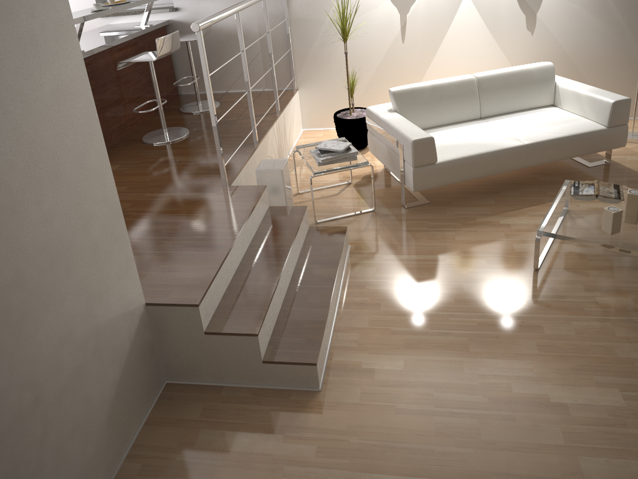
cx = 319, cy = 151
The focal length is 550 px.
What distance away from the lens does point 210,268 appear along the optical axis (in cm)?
265

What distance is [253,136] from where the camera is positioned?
421cm

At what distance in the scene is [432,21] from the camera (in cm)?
516

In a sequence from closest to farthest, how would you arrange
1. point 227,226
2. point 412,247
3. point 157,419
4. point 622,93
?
1. point 157,419
2. point 227,226
3. point 412,247
4. point 622,93

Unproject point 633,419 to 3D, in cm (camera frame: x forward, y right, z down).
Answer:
(217, 126, 106)

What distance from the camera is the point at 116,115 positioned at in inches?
180

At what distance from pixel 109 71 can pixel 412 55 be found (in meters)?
2.77

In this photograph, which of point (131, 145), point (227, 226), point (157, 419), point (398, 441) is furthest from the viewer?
point (131, 145)

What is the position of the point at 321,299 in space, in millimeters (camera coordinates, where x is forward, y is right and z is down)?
(2829, 15, 764)

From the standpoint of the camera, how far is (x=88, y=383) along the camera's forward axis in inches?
79.3

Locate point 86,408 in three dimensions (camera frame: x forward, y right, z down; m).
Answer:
(2.00, -0.85, 0.94)

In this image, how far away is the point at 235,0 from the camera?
17.7 feet

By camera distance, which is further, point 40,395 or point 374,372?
point 374,372

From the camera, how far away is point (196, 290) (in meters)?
2.49

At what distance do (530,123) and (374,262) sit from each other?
1.79 metres

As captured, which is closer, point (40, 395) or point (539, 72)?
point (40, 395)

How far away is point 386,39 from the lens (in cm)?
529

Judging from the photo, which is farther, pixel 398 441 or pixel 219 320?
pixel 219 320

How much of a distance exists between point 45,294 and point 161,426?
938mm

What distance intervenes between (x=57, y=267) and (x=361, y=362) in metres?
1.45

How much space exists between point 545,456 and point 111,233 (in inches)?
74.0

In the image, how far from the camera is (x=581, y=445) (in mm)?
2092

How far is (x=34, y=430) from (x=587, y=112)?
4072 millimetres
